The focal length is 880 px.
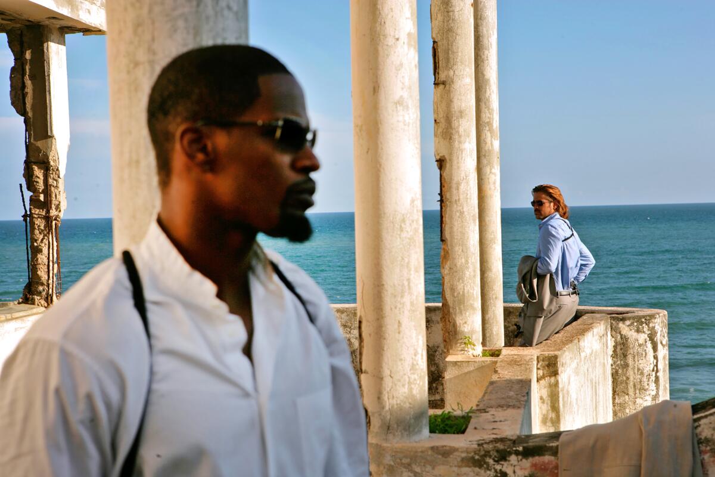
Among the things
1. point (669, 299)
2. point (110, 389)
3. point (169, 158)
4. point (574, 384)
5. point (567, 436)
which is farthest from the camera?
point (669, 299)

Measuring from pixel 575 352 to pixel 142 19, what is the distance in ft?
23.3

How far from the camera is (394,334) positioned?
517 centimetres

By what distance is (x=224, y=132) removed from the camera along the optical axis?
1.63 meters

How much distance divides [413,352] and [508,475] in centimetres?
89

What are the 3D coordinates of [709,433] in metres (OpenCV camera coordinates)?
(1.79, 0.99, 4.46)

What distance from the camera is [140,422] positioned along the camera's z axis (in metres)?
1.48

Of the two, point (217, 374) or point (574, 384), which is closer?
point (217, 374)

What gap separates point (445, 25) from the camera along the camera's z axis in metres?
8.16

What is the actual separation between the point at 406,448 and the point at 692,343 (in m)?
40.5

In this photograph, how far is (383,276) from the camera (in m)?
5.07

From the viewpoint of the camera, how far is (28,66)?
11531 millimetres

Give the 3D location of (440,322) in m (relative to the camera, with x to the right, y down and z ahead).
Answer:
(0.99, 1.01, 10.59)

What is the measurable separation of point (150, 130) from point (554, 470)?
383 cm

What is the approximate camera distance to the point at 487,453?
5.13 m

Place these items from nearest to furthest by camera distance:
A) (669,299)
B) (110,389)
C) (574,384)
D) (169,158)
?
(110,389)
(169,158)
(574,384)
(669,299)

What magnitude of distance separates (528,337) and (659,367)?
7.15 feet

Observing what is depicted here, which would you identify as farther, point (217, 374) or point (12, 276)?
point (12, 276)

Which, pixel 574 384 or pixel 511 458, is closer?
pixel 511 458

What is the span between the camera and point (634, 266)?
74.4 metres

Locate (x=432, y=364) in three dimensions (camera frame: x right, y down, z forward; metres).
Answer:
(0.91, 1.52, 10.67)

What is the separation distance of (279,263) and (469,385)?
6.45 metres

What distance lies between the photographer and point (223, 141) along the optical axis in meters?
1.63
